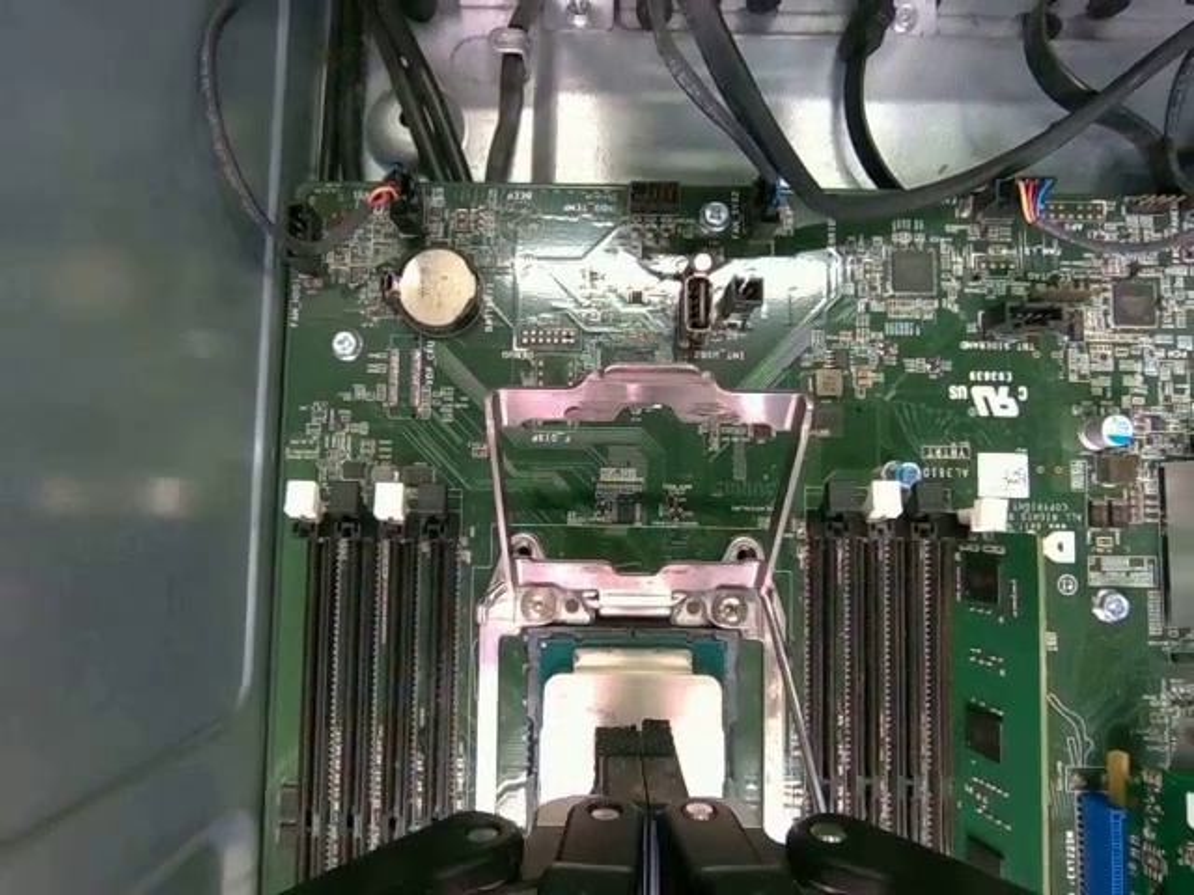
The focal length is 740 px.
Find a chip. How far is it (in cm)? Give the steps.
Pixel: (1133, 297)
Edges: (1135, 278), (1135, 327)
Apparent size = 327 - 278 = 49 px
Actual size: about 1.3 cm
Depth = focal length * actual size / apparent size = 740 * 1.3 / 49 = 19.6 cm
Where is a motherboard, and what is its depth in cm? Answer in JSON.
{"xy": [702, 442], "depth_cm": 18.8}
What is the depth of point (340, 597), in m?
0.183
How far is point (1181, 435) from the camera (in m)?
0.188
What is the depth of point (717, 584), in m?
0.181
